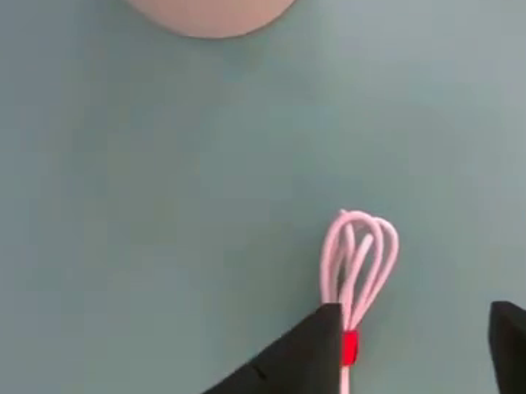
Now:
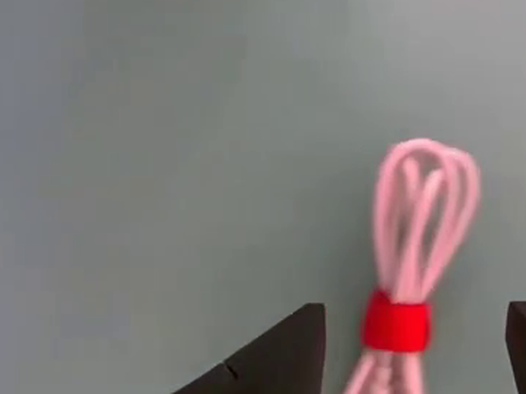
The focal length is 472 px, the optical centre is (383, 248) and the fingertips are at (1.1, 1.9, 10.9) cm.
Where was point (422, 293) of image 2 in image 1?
[351, 323]
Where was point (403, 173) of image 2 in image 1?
[344, 235]
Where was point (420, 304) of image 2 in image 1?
[350, 331]
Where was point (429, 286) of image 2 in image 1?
[357, 318]
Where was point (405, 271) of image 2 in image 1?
[343, 305]
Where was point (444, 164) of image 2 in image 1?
[374, 229]
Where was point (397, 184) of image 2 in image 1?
[339, 243]
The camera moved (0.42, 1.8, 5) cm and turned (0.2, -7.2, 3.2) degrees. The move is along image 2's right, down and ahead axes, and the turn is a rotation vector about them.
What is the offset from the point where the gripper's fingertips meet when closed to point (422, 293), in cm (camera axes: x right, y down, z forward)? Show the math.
Match in image 1: (351, 323)
Lens distortion: small
Without the rotation = (351, 323) rotated by (-0.2, 7.2, -3.2) degrees = (415, 325)
Shift in y = 325 − 293 = 32 px
Pixels from centre = 325 − 248 = 77 px
Depth = (focal length × move down − pixels from centre × move ahead) ÷ shift = (472 × 1.8 − 77 × 5) ÷ 32 = (849.6 − 385) ÷ 32 = 464.6 ÷ 32 = 14.5 cm
Right of the camera = (x − centre x) × depth ÷ focal length = (422 − 383) × 14.5 ÷ 472 = 1.2 cm
Down from the camera = (y − centre y) × depth ÷ focal length = (293 − 248) × 14.5 ÷ 472 = 1.4 cm
Offset = (right, down, depth) − fingertips = (1.2, 1.4, 14.5) − (1.1, 1.9, 10.9) = (0.1, -0.5, 3.6) cm
Between the fingers? no
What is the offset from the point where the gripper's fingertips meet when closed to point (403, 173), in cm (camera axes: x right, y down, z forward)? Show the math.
Match in image 1: (344, 235)
Lens distortion: small
Without the rotation = (344, 235) rotated by (-0.2, 7.2, -3.2) degrees = (403, 237)
Shift in y = 237 − 173 = 64 px
Pixels from centre = 237 − 248 = -11 px
Depth = (focal length × move down − pixels from centre × move ahead) ÷ shift = (472 × 1.8 − (-11) × 5) ÷ 64 = (849.6 − (-55)) ÷ 64 = 904.6 ÷ 64 = 14.1 cm
Right of the camera = (x − centre x) × depth ÷ focal length = (403 − 383) × 14.1 ÷ 472 = 0.6 cm
Down from the camera = (y − centre y) × depth ÷ focal length = (173 − 248) × 14.1 ÷ 472 = -2.2 cm
Offset = (right, down, depth) − fingertips = (0.6, -2.2, 14.1) − (1.1, 1.9, 10.9) = (-0.5, -4.1, 3.2) cm
Between the fingers? no
